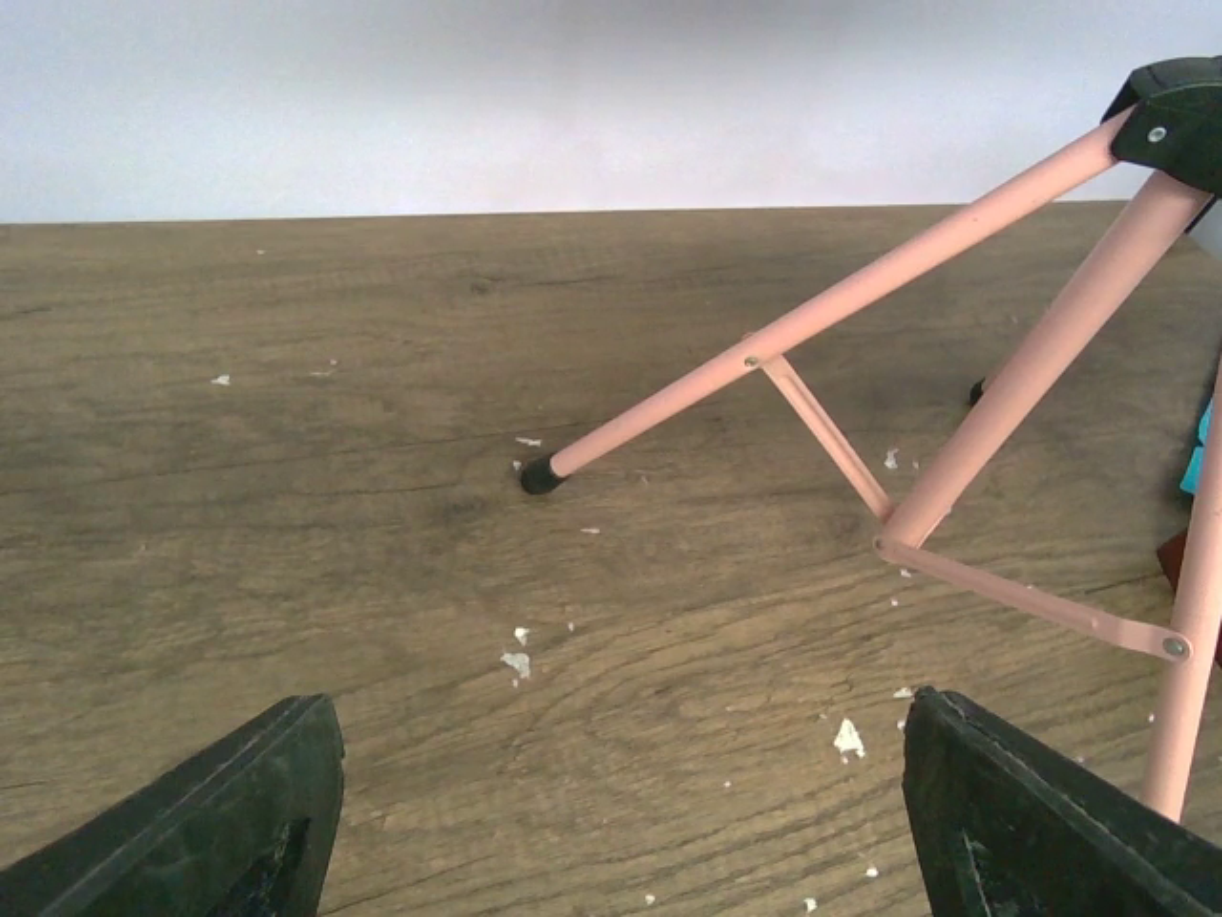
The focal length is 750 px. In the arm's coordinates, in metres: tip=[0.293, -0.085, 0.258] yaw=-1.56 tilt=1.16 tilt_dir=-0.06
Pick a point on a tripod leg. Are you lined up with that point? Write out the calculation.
Tripod leg: at (1089, 157)
Where the gripper would land, going straight down: below the picture
Gap right in the picture: about 0.146 m
Gap up in the picture: about 0.185 m
Picture right, in the arm's axes = (cos(yaw), sin(yaw)) = (cos(-1.56), sin(-1.56)) = (0.011, -1.000)
Picture up, in the arm's axes = (-sin(yaw), cos(yaw)) = (1.000, 0.011)
Move = gap right * picture right + gap up * picture up = 0.146 * (0.011, -1.000) + 0.185 * (1.000, 0.011) = (0.187, -0.144) m
Goal = tip + move = (0.293, -0.085) + (0.187, -0.144) = (0.480, -0.229) m
Distance to move = sqrt(0.187^2 + (-0.144)^2) = 0.236 m
Lined up (within 0.02 m)? 0.236 >= 0.02, so no
